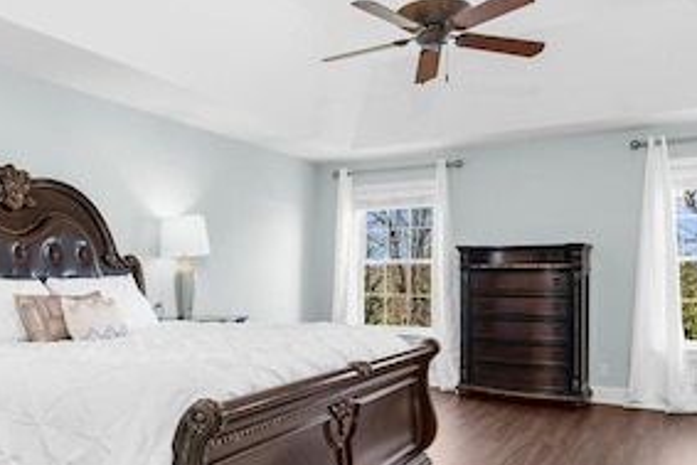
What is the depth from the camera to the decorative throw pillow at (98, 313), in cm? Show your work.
Edge pixels: (62, 316), (122, 316)
True size parallel to the image plane ~ 33.6 cm
Apparent size = 122 - 62 = 60 px
Focal length ~ 640 px
Depth = focal length * true size / apparent size = 640 * 33.6 / 60 = 358.4 cm
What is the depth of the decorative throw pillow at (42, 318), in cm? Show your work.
Edge pixels: (14, 296), (69, 339)
True size parallel to the image plane ~ 37.9 cm
Apparent size = sqrt((69 - 14)**2 + (339 - 296)**2) = 70 px
Depth = focal length * true size / apparent size = 640 * 37.9 / 70 = 346.5 cm
